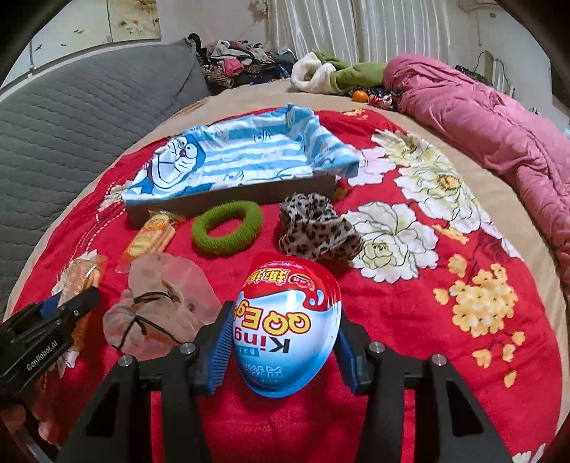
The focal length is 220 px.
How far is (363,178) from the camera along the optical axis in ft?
0.88

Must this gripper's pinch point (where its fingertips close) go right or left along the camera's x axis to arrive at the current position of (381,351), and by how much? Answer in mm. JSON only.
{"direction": "right", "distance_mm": 36}

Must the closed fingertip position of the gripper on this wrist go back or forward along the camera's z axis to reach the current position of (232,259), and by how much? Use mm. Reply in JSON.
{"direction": "forward", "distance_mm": 73}

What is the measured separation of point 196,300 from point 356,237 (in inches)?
4.76

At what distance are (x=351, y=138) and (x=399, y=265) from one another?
0.991ft

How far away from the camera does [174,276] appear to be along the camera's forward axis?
0.481 feet

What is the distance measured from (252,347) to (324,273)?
0.155 feet

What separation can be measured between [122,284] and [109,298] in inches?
0.94

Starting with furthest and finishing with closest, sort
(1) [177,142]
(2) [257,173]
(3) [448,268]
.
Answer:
(1) [177,142], (2) [257,173], (3) [448,268]

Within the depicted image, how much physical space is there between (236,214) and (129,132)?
907 millimetres

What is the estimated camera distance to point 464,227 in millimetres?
188

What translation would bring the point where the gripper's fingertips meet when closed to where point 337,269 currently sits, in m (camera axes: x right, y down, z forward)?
(0.044, -0.020, 0.047)

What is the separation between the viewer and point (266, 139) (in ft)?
1.29

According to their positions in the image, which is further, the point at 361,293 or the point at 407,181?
the point at 407,181

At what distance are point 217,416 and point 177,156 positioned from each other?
0.44 metres

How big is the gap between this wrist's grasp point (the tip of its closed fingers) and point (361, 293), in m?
0.07

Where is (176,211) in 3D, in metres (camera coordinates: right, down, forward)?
(-0.140, -0.049, 0.260)

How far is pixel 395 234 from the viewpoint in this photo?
197 millimetres

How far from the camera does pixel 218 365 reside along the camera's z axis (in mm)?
76

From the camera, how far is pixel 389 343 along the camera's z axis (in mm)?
133

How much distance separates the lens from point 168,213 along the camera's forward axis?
0.833 feet

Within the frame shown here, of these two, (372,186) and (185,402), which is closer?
(185,402)

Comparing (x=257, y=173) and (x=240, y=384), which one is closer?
(x=240, y=384)

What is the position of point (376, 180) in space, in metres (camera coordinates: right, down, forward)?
(0.123, -0.090, 0.261)

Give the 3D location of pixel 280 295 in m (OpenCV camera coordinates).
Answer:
(-0.001, 0.018, 0.085)

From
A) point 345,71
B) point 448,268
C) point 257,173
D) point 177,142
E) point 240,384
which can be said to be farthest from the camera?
point 345,71

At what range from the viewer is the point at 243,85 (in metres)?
1.37
